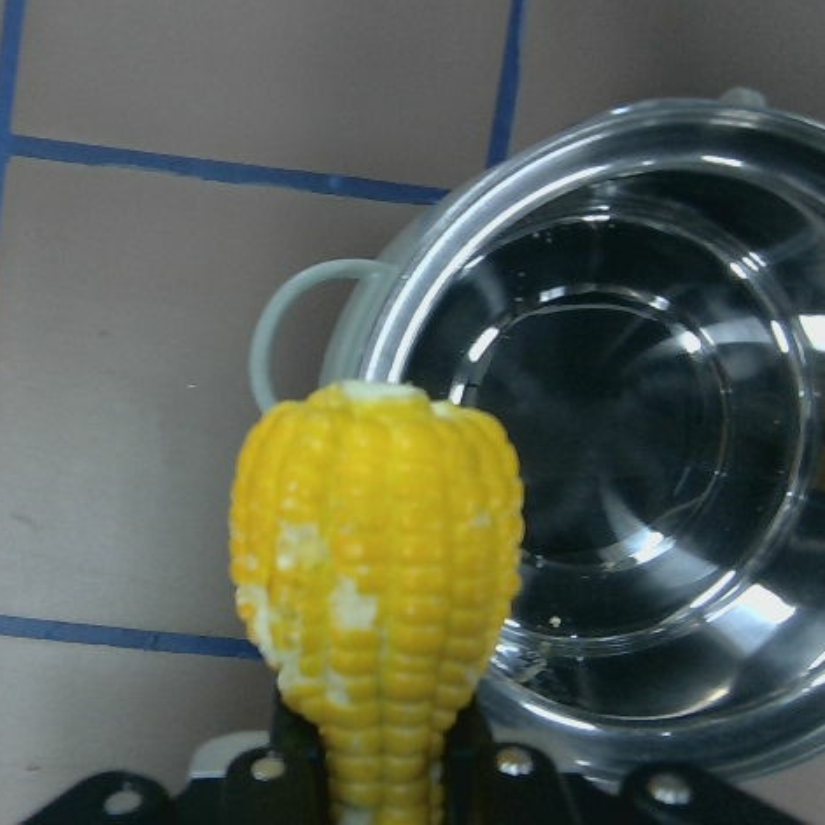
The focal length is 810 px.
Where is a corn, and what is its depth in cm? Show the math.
Position in the image: (377, 496)
Endpoints: (237, 603), (508, 603)
Size in pixels = 508 - 237 = 271 px
True size ≈ 4.6 cm
Distance from the camera = focal length · true size / size in pixels = 810 · 4.6 / 271 = 13.7 cm
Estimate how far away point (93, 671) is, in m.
0.41
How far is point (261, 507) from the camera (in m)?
0.14
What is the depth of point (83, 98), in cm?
38.7
